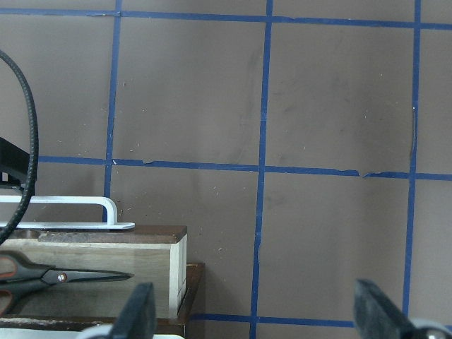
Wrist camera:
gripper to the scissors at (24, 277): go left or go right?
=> left
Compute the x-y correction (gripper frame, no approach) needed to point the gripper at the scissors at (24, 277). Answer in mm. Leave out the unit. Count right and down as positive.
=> -243, 84
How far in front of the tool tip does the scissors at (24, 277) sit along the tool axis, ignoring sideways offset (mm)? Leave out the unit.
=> 198
